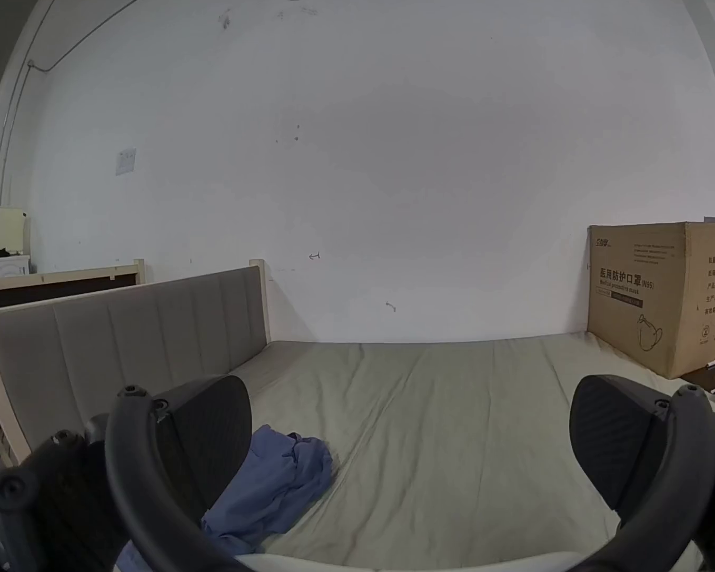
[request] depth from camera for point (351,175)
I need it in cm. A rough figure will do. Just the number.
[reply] 123
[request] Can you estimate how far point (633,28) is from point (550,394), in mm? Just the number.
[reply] 2064
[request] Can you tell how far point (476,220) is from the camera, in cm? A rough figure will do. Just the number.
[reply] 116
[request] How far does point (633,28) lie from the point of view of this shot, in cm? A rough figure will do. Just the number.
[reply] 73
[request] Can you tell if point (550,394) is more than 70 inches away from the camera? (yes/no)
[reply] no
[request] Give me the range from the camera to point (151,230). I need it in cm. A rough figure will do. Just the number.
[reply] 150
